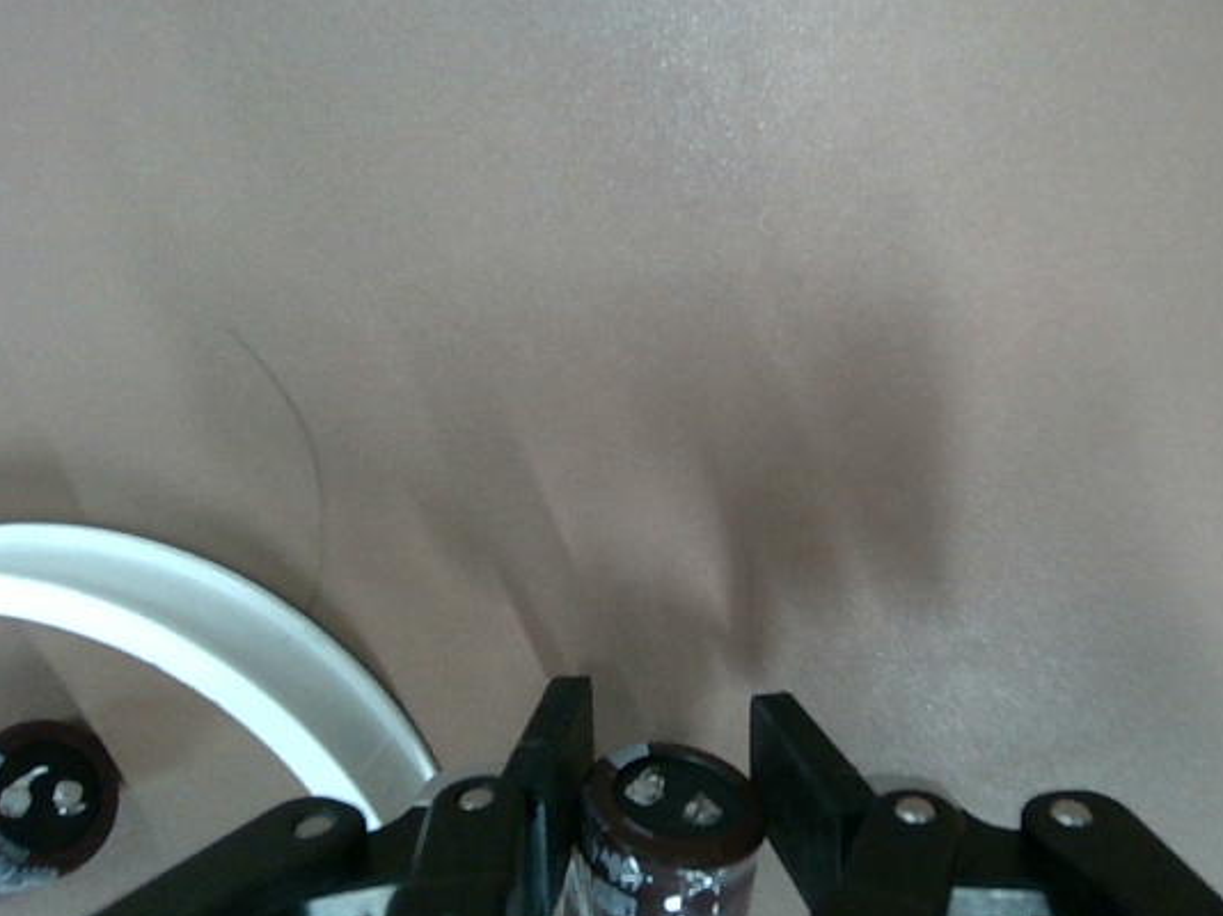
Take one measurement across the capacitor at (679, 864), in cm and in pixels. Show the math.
Real size ≈ 2.5 cm
Edge pixels: (579, 847), (753, 878)
Size in pixels = sqrt((753 - 579)^2 + (878 - 847)^2) = 177 px
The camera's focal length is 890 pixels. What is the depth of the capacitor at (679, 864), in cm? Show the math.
Depth = focal length * real size / size in pixels = 890 * 2.5 / 177 = 12.6 cm
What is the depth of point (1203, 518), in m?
0.160
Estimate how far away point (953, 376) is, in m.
0.158
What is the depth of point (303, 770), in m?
0.153
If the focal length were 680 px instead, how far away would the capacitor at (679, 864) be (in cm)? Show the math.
Depth = focal length * real size / size in pixels = 680 * 2.5 / 177 = 9.6 cm
